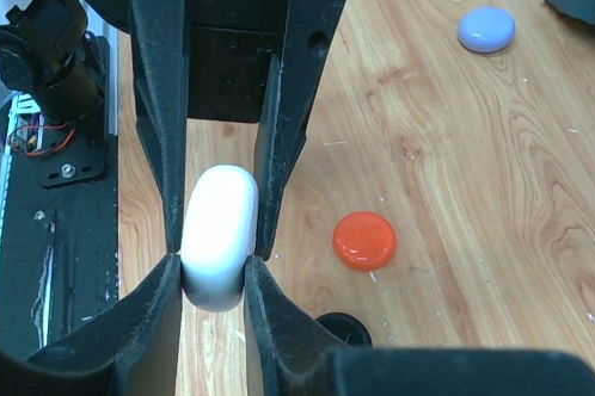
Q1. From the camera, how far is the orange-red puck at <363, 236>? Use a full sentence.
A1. The distance between the lens and the orange-red puck at <363, 236> is 0.365 m.

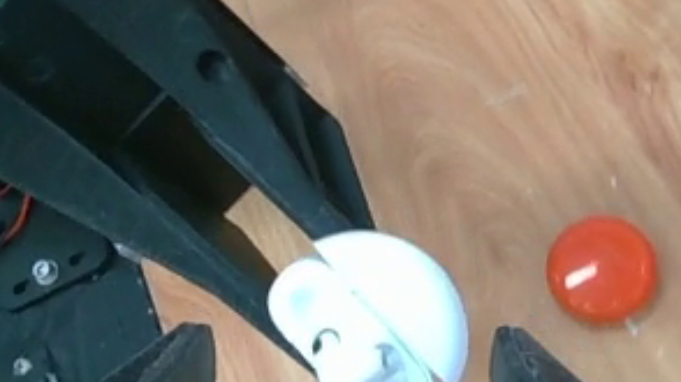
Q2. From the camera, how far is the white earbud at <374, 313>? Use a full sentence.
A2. The distance between the lens and the white earbud at <374, 313> is 0.208 m.

